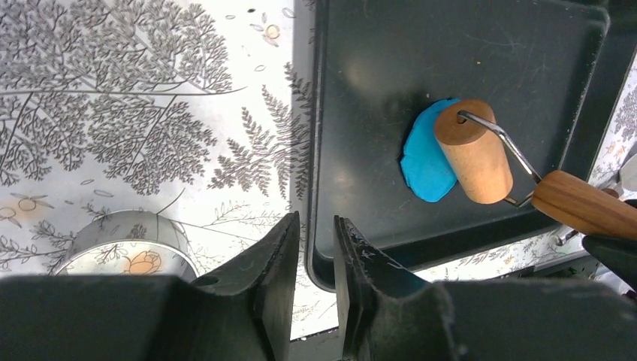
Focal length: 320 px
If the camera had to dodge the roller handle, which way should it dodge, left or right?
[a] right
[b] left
[b]
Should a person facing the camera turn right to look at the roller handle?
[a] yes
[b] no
[b]
